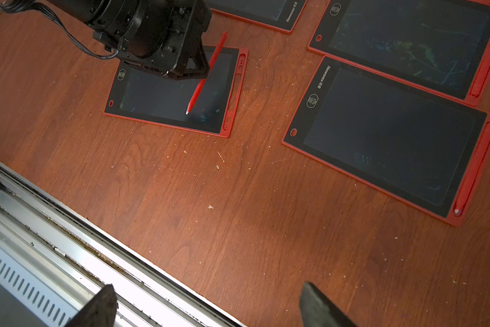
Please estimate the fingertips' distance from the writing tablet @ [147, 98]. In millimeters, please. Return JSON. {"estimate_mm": 326}
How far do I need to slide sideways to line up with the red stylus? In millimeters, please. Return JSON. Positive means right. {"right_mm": 14}
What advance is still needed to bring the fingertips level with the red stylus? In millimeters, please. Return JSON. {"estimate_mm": 341}
